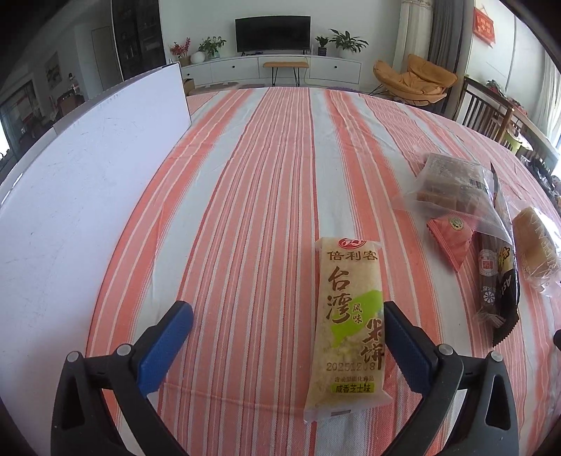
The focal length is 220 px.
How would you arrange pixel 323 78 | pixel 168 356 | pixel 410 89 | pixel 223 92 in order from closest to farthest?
pixel 168 356 < pixel 223 92 < pixel 410 89 < pixel 323 78

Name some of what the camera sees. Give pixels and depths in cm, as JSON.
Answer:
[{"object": "striped cloth", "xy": [245, 196], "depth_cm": 16.3}]

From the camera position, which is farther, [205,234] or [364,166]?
[364,166]

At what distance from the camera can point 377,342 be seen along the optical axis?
8.4cm

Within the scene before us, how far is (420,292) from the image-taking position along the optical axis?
0.116 m

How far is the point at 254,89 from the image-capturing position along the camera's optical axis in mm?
359

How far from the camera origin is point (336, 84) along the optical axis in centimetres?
198.5

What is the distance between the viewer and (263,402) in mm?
83

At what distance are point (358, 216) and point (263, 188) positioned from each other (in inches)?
3.02

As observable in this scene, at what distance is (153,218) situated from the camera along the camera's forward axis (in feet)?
0.500

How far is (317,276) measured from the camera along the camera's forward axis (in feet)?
0.407

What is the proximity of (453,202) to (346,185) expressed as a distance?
0.092 m

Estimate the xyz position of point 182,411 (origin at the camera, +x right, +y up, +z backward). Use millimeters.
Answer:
(-52, -89, -76)

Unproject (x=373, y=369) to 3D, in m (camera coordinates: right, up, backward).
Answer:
(0.039, -0.057, -0.076)

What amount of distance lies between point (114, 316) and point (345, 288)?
0.144 metres

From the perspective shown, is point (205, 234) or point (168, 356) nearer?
point (168, 356)

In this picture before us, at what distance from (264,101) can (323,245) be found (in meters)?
0.303

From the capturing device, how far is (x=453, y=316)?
0.338ft
